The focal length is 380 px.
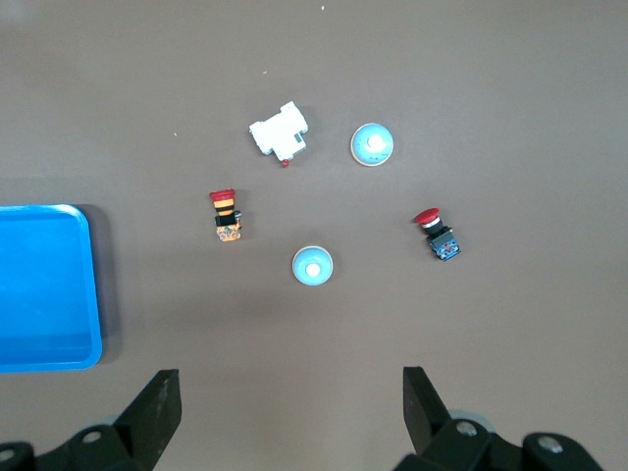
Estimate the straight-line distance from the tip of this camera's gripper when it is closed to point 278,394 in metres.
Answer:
0.518

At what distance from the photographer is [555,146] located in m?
0.588

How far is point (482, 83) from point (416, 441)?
586mm

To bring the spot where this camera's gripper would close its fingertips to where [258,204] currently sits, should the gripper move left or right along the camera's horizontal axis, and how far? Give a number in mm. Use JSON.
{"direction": "left", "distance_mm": 80}

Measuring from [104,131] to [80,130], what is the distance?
0.121 ft

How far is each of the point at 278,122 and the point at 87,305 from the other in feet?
1.396

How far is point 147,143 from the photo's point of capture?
587 millimetres

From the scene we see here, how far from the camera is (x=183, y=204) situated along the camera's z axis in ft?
1.963

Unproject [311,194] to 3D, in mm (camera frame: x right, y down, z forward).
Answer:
(-7, -66, 598)

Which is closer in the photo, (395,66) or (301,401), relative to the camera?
(395,66)

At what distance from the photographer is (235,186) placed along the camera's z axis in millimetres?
596

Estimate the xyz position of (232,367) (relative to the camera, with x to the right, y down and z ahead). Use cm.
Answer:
(-14.0, 21.7, 63.0)

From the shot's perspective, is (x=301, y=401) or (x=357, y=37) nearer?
(x=357, y=37)

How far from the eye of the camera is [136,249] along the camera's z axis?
60.6cm

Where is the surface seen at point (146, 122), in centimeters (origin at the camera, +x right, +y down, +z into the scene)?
(-26.2, -17.8, 58.4)

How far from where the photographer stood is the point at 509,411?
64.0cm

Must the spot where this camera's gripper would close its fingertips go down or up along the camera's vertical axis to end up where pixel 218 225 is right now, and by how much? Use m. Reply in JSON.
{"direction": "up", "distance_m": 0.078}

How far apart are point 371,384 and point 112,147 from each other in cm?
56.5

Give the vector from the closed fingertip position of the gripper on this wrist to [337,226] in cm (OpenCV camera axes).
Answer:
(4.4, -7.7, 44.0)

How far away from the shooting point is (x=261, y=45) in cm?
57.1

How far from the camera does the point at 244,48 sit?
1.876ft

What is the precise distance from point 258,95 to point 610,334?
69.1 centimetres

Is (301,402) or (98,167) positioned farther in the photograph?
(301,402)

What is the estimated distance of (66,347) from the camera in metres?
0.619

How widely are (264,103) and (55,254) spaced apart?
41.2cm
